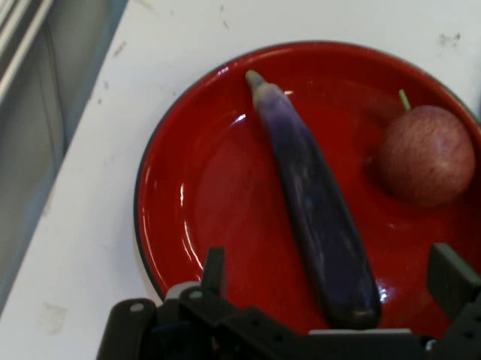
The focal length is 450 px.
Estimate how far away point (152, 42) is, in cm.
40.3
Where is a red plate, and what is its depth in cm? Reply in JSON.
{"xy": [207, 191], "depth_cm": 33.7}
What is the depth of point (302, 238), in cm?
29.3
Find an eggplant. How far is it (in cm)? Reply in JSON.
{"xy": [326, 234], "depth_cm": 28.7}
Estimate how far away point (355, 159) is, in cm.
33.6
